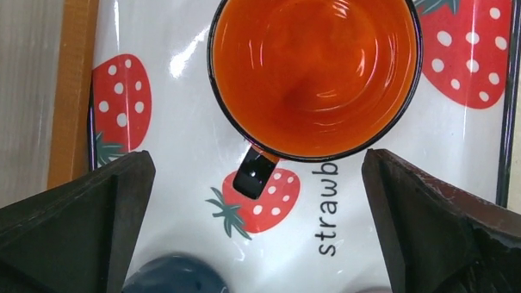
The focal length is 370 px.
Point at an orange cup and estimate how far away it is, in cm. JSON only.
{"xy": [314, 47], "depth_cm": 21.8}
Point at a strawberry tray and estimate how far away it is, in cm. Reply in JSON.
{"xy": [294, 250], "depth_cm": 25.2}
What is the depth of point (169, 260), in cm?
25.1
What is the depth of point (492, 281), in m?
0.06
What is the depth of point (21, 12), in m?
0.26
